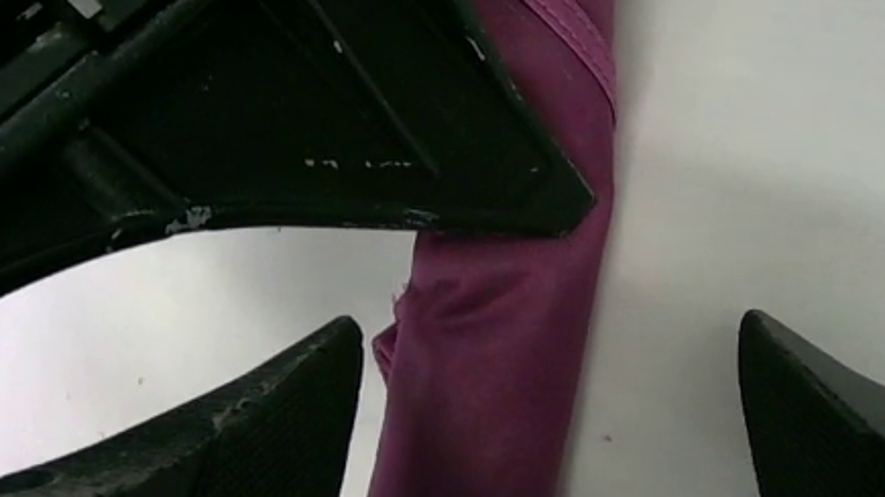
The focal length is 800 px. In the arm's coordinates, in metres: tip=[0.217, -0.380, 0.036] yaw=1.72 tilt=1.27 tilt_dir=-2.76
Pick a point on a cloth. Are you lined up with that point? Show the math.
Cloth: pixel (481, 355)
Going straight down, the gripper lands at: (623, 351)
Gap right in the image ~ -0.017 m
Gap up in the image ~ -0.003 m
Image right, in the arm's axes = (cos(yaw), sin(yaw)) = (cos(1.72), sin(1.72)) = (-0.149, 0.989)
Image up, in the arm's axes = (-sin(yaw), cos(yaw)) = (-0.989, -0.149)
Move = gap right * image right + gap up * image up = -0.017 * (-0.149, 0.989) + (-0.003) * (-0.989, -0.149) = (0.005, -0.016) m
Goal = tip + move = (0.217, -0.380) + (0.005, -0.016) = (0.222, -0.396) m
Distance to move = sqrt(0.005**2 + (-0.016)**2) = 0.017 m
Lined up (within 0.02 m)? 0.017 < 0.02, so yes
